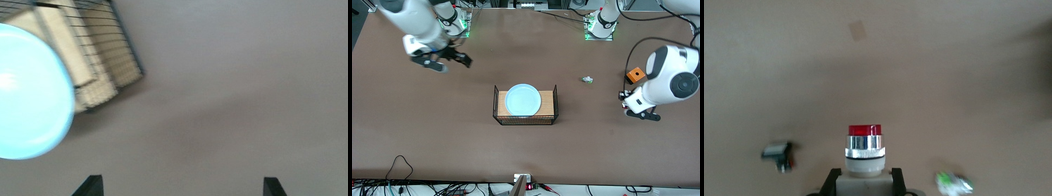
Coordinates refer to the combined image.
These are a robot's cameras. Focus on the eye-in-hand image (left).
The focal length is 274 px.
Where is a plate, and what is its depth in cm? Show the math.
Position in the image: (19, 91)
Edge pixels: (25, 31), (25, 159)
Size in the image = 159 - 31 = 128 px
Real size ≈ 17.0 cm
Depth = focal length × real size / size in the image = 274 × 17.0 / 128 = 36.4 cm
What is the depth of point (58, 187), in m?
0.587
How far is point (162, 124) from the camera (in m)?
0.550
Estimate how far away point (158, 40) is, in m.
0.515
